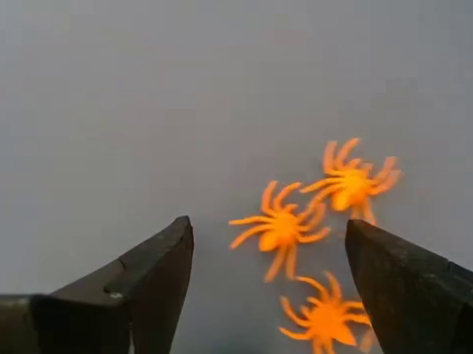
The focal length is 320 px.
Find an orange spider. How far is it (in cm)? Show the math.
Location: (349, 185)
Edge pixels: (323, 164), (381, 192)
Size in pixels = sqrt((381 - 323)^2 + (192 - 164)^2) = 64 px
True size ≈ 2.5 cm
Depth = focal length * true size / size in pixels = 320 * 2.5 / 64 = 12.5 cm
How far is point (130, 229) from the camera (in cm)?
12.8
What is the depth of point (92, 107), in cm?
13.8
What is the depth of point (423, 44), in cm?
13.5
